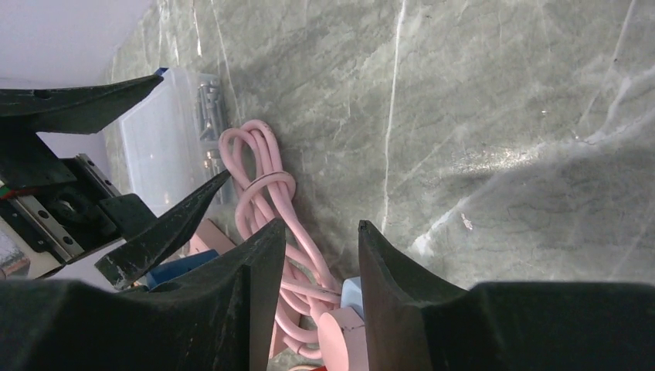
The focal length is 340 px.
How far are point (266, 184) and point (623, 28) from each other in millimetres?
199

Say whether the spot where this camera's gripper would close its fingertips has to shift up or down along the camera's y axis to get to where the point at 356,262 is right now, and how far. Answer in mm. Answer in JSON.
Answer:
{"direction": "down", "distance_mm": 33}

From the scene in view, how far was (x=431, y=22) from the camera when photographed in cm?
16.3

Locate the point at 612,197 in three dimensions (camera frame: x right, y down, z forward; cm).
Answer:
(10.4, 0.5, 12.3)

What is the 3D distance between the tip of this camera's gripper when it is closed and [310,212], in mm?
101

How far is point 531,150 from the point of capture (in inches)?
5.52

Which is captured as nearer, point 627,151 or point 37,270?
point 627,151

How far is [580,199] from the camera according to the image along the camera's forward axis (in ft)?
0.427

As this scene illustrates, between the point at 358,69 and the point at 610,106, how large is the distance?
0.123 m

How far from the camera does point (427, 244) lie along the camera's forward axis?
0.598 feet

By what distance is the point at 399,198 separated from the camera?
0.191 meters

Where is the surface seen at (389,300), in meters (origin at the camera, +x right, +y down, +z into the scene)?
(0.011, 0.022, 0.064)

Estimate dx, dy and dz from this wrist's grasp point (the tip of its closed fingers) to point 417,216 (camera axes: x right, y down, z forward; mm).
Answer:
(52, -1, 35)

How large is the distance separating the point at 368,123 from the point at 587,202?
113mm

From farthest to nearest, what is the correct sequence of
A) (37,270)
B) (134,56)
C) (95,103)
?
(134,56)
(95,103)
(37,270)

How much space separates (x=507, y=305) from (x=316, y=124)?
0.209 meters

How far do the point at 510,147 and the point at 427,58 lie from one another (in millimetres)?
60

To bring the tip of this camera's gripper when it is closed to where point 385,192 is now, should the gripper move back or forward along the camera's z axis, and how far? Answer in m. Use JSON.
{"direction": "forward", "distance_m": 0.048}

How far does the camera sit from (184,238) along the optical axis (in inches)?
9.67

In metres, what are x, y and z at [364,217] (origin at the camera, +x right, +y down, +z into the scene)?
(0.019, 0.021, 0.212)

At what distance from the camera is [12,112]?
0.194m

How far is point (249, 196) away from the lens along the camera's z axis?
0.236m

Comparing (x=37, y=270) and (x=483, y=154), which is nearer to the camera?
(x=483, y=154)

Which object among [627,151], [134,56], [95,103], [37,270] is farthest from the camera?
[134,56]

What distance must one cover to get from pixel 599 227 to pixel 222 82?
302 millimetres

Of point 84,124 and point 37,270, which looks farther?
point 84,124

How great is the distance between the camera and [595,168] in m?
0.125
